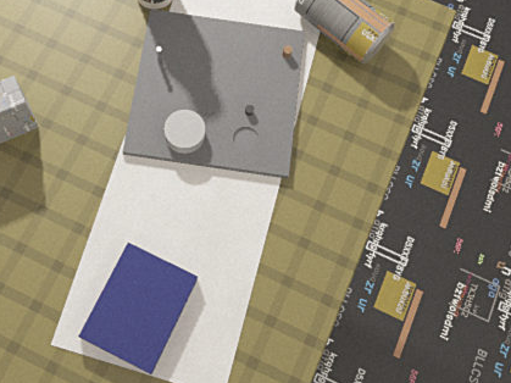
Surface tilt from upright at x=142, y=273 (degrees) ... 90°
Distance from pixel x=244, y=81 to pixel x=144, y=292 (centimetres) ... 29.7 cm
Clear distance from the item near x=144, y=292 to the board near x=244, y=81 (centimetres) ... 11.1 cm
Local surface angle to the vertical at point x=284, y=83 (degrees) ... 90°
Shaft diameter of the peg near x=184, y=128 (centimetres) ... 5.0 cm
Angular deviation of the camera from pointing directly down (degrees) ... 16°
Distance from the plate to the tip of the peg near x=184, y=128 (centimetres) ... 2.1 cm
